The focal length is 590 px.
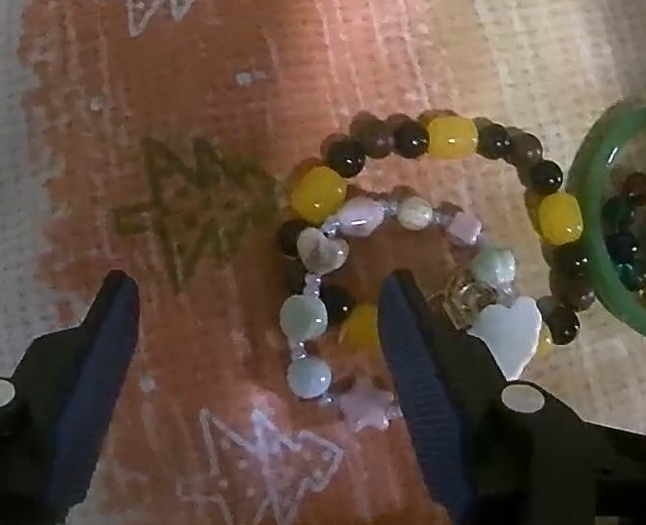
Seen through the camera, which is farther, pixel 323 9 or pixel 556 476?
pixel 323 9

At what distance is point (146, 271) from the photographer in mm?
141

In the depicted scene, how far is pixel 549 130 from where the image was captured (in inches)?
5.99

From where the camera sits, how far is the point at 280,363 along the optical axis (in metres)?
0.141

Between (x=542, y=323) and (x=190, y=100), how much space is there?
4.30 inches

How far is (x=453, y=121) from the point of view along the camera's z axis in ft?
0.487

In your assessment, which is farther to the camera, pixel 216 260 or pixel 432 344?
pixel 216 260

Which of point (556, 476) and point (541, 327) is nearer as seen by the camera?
point (556, 476)

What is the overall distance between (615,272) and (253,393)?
10.1cm

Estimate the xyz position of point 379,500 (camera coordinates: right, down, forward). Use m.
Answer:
(0.015, 0.062, 0.142)

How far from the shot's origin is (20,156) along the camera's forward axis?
0.459ft

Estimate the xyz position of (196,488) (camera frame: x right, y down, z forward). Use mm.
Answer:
(-29, 58, 137)

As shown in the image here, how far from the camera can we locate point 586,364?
149mm

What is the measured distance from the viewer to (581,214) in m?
0.151

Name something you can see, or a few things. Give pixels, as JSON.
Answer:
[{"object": "coloured glass-bead bracelet", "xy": [624, 253]}, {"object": "larger brown-and-yellow bead bracelet", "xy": [448, 139]}, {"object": "green bangle", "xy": [600, 172]}, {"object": "pastel bracelet", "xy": [301, 316]}]

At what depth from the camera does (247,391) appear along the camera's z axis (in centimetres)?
14.0

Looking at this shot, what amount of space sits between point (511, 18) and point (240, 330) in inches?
4.50

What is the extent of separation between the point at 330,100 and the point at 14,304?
0.099m
